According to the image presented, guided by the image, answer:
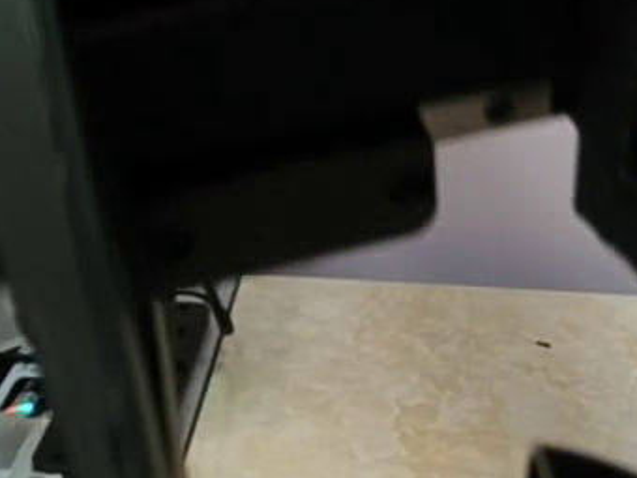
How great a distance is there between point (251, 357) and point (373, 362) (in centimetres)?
8.1

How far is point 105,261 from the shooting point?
8.9cm

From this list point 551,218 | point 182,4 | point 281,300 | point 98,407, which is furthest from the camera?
point 551,218

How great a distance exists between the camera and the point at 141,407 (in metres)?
0.084

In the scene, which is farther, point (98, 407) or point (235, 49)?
point (235, 49)

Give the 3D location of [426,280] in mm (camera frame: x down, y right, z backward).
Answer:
(34, 90, -792)

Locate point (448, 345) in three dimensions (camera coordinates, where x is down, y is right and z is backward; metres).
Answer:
(0.074, 0.090, -0.654)

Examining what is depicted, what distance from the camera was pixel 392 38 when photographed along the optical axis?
5.66 inches

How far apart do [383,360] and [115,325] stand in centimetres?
55.4

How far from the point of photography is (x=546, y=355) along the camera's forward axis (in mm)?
645

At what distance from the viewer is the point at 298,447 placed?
54.1 cm

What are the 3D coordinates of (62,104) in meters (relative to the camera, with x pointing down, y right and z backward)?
(-0.014, -0.026, -0.097)

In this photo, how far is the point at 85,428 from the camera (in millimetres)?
83

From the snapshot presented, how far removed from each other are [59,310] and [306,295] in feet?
2.082

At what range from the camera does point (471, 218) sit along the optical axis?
771 millimetres

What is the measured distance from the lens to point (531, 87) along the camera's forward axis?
0.529ft

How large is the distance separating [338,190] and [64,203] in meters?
0.067

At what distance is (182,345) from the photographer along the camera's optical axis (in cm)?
63.0

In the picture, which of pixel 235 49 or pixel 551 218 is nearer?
pixel 235 49

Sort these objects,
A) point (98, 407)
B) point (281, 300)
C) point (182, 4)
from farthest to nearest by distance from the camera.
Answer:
point (281, 300) → point (182, 4) → point (98, 407)

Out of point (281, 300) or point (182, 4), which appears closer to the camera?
point (182, 4)

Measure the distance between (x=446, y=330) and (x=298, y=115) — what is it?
539 millimetres

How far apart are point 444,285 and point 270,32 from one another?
2.188 feet
